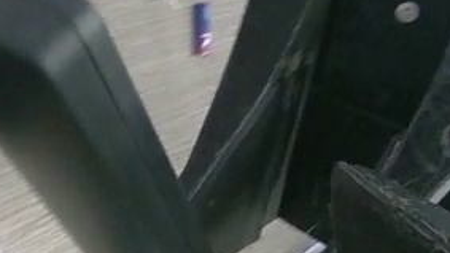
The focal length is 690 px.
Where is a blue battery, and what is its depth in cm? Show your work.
Position in the image: (202, 29)
Edges: (202, 2), (202, 54)
Apparent span = 54 - 2 = 52 px
Actual span: about 4.3 cm
Distance from the camera = focal length * actual span / apparent span = 690 * 4.3 / 52 = 57.1 cm
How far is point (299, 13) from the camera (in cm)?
19.3
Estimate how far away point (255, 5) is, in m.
0.201
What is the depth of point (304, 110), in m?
0.215
